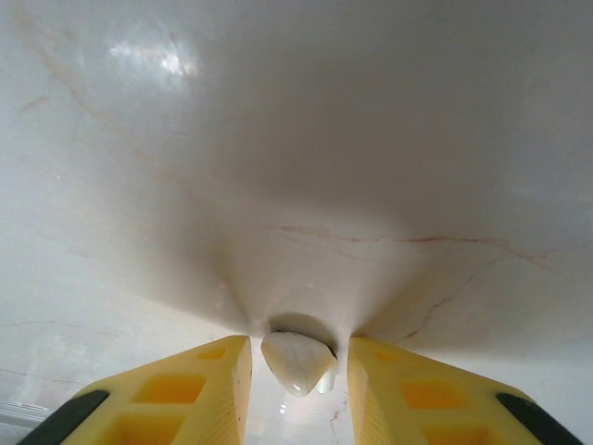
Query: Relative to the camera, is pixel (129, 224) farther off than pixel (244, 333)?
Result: no
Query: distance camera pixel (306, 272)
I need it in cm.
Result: 7.2 cm, roughly.
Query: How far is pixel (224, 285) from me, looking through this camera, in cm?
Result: Roughly 7.9 cm from the viewpoint.
